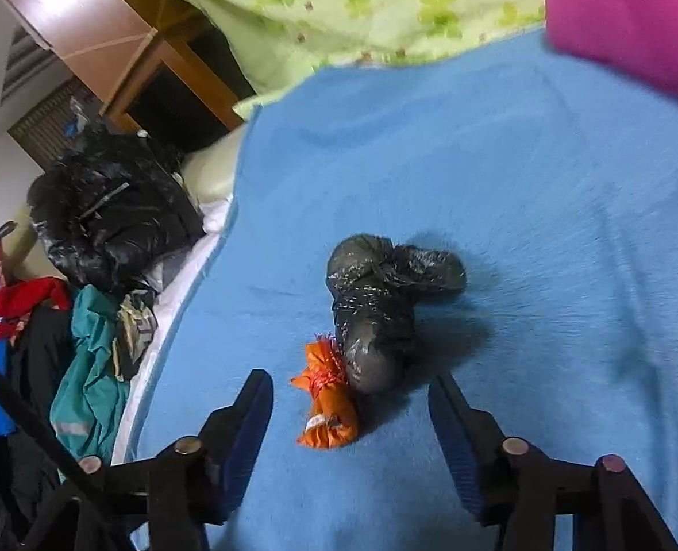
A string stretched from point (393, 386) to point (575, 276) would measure 0.12 m.
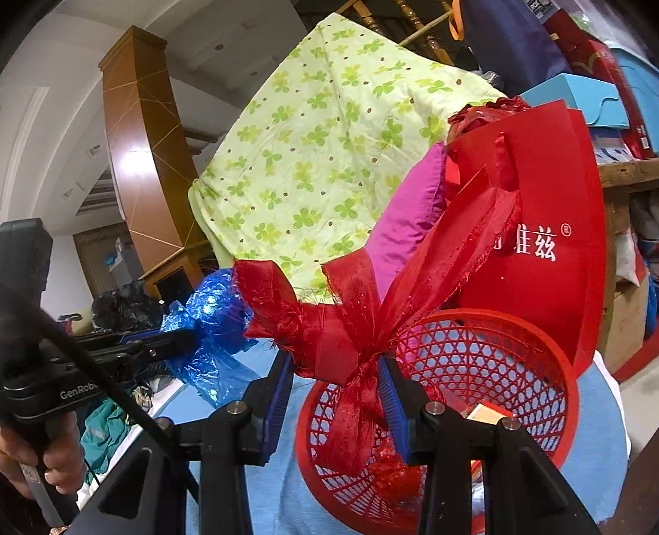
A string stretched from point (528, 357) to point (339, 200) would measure 1.03 m.
